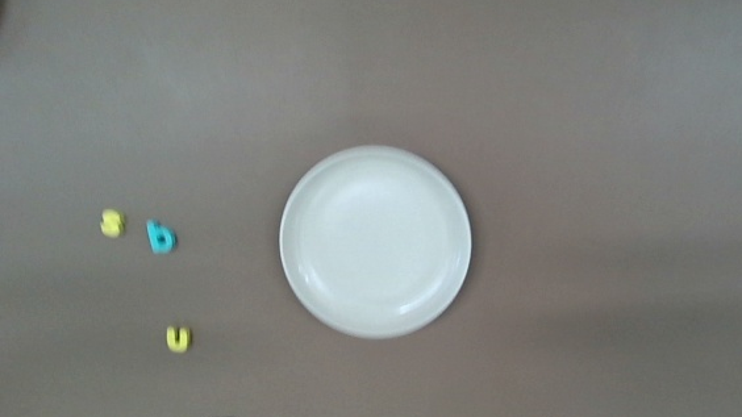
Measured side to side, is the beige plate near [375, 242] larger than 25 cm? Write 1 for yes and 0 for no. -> 0
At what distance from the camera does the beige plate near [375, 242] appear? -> around 21.5 in
